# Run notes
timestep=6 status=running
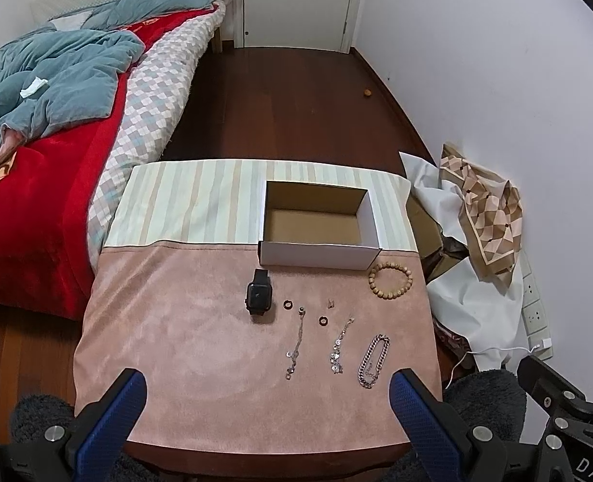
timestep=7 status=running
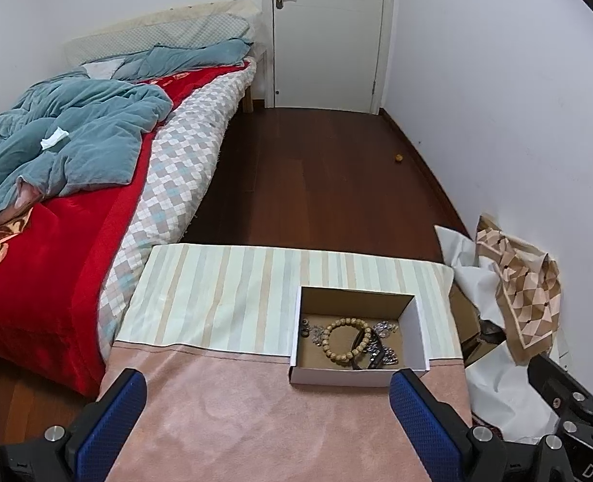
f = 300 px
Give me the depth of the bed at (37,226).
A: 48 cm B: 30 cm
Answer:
A
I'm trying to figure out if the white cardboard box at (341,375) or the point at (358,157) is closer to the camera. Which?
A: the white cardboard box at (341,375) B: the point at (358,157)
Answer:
A
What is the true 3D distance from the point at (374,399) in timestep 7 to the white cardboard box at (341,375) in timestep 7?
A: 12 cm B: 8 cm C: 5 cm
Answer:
B
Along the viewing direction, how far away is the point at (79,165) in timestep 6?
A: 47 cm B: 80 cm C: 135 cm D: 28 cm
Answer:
A
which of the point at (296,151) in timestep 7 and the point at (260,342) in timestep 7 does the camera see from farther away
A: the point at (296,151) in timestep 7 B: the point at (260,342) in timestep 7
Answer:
A
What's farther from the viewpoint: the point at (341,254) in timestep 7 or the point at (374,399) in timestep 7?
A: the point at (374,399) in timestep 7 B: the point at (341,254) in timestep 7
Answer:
B
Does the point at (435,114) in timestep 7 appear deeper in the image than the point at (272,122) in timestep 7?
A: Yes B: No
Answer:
B
